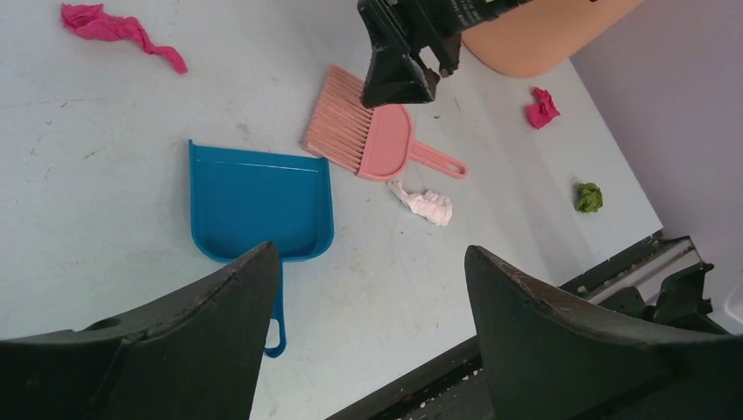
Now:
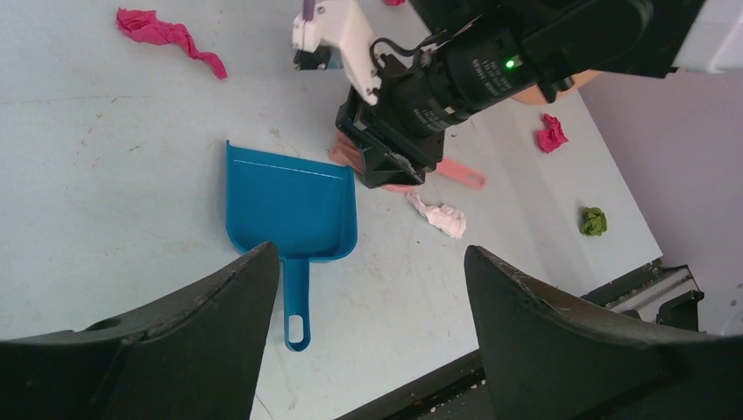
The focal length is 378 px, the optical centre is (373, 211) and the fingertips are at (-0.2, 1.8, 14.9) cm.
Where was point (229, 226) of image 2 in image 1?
[195, 230]
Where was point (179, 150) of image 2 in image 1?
[138, 154]
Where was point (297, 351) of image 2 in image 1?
[273, 357]
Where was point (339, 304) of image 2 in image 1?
[318, 302]
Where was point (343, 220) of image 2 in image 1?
[319, 216]
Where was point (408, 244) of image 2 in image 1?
[391, 235]
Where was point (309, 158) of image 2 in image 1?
[281, 152]
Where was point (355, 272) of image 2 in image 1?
[335, 269]
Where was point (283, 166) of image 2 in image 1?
[252, 163]
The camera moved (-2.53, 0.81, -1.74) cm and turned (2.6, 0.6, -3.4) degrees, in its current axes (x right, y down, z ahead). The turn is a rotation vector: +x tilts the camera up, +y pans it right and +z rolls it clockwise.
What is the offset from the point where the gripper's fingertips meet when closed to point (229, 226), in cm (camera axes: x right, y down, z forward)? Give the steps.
Match in image 1: (195, 230)
Lens distortion: small
Without the rotation = (195, 230) rotated by (-2.6, -0.6, 3.4) degrees = (188, 237)
Shift in x = 188 - 229 = -41 px
Pixels from centre = 188 - 373 = -185 px
Depth = (focal length * move right - pixels from centre * move ahead) / shift = (378 * (-2.53) - (-185) * (-1.74)) / (-41) = (-956.34 - 321.9) / (-41) = -1278.24 / (-41) = 31.2 cm
Right of the camera = (x - centre x) * depth / focal length = (229 - 373) * 31.2 / 378 = -11.9 cm
Down from the camera = (y - centre y) * depth / focal length = (226 - 211) * 31.2 / 378 = 1.2 cm
From the fingertips = (right, down, depth) - fingertips = (-11.9, 1.2, 31.2) - (-0.2, 1.8, 14.9) = (-11.7, -0.6, 16.3) cm
Between the fingers? no
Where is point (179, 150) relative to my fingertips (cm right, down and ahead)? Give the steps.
Match in image 1: (138, 154)
Lens distortion: small
Without the rotation = (138, 154) rotated by (-2.6, -0.6, 3.4) degrees = (137, 157)
Shift in x = 137 - 179 = -42 px
Pixels from centre = 137 - 373 = -236 px
Depth = (focal length * move right - pixels from centre * move ahead) / shift = (378 * (-2.53) - (-236) * (-1.74)) / (-42) = (-956.34 - 410.64) / (-42) = -1366.98 / (-42) = 32.5 cm
Right of the camera ≈ -16.8 cm
Down from the camera ≈ -5.3 cm
From the fingertips = (right, down, depth) - fingertips = (-16.8, -5.3, 32.5) - (-0.2, 1.8, 14.9) = (-16.6, -7.1, 17.6) cm
Between the fingers? no
